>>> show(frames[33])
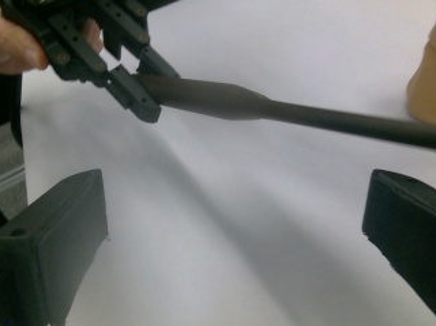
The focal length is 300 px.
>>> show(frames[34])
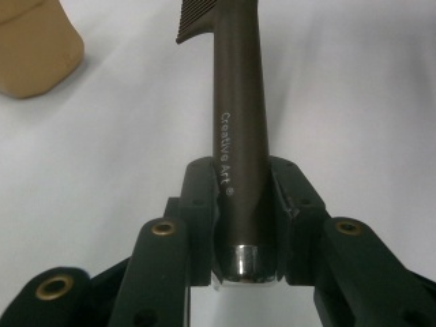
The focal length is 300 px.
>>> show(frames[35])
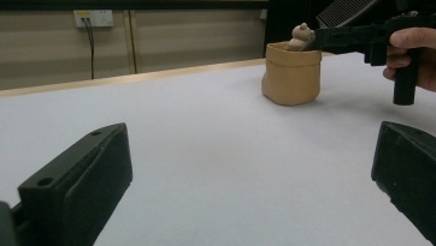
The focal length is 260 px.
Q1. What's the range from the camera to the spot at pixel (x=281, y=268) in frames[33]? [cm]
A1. 18.6

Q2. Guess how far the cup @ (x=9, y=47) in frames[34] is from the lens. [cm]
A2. 19.1

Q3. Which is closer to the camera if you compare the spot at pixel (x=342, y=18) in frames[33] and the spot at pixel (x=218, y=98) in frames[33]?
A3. spot at pixel (x=218, y=98) in frames[33]

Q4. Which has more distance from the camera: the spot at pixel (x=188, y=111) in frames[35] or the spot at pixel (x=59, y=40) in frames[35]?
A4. spot at pixel (x=59, y=40) in frames[35]

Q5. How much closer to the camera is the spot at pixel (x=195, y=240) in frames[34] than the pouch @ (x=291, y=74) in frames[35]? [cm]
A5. 27.4

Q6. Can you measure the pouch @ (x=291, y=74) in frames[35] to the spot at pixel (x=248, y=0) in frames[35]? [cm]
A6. 132.8

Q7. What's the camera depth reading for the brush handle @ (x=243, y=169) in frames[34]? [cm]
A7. 8.0

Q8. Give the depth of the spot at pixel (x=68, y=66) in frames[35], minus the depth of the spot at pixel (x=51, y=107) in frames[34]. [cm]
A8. 111.3

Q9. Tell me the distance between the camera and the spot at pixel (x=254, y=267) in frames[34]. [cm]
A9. 7.6

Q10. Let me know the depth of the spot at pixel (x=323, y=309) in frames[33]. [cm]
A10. 16.8

